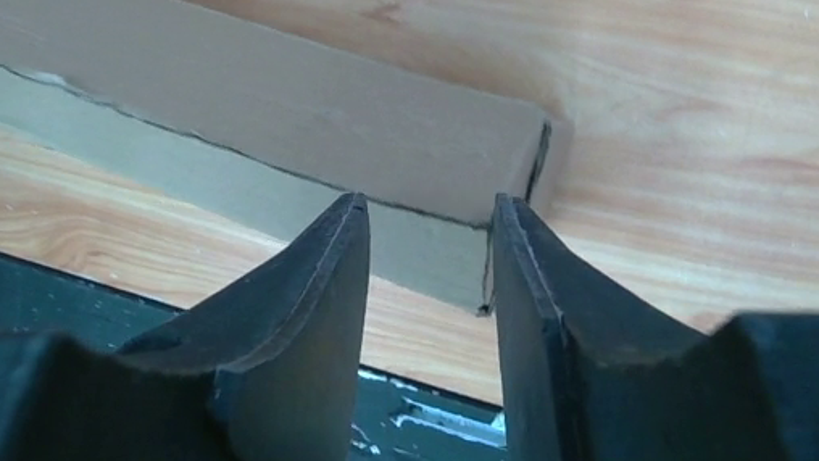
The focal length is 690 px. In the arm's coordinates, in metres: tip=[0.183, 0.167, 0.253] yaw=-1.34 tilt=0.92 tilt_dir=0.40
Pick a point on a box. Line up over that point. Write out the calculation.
Box: at (252, 120)
Where the gripper would land: (446, 199)
Error right in the image ~ -0.064 m
Error up in the image ~ 0.023 m
Image right, in the arm's axes = (cos(yaw), sin(yaw)) = (cos(-1.34), sin(-1.34)) = (0.229, -0.973)
Image up, in the arm's axes = (-sin(yaw), cos(yaw)) = (0.973, 0.229)
Move = error right * image right + error up * image up = -0.064 * (0.229, -0.973) + 0.023 * (0.973, 0.229) = (0.008, 0.068) m
Goal = tip + move = (0.183, 0.167) + (0.008, 0.068) = (0.191, 0.235) m
Distance to move = sqrt(0.008**2 + 0.068**2) = 0.068 m
Lined up before moving (within 0.02 m)? 0.068 >= 0.02, so no
